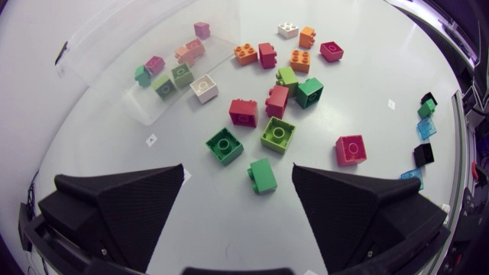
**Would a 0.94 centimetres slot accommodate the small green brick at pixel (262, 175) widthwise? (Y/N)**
N

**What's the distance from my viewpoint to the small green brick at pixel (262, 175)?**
164 millimetres

